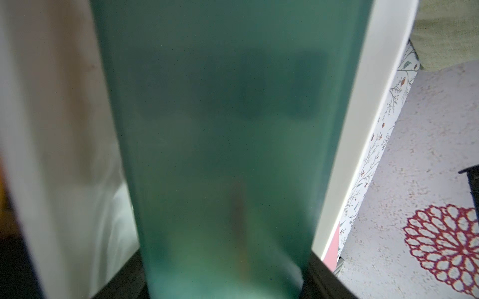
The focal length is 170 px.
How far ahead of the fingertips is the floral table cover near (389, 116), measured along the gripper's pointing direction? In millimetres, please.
Along the tool axis, the floral table cover near (389, 116) sits beyond the tool tip by 203 mm.
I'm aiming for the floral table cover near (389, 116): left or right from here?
In the photo, the floral table cover near (389, 116) is found to the right of the gripper.
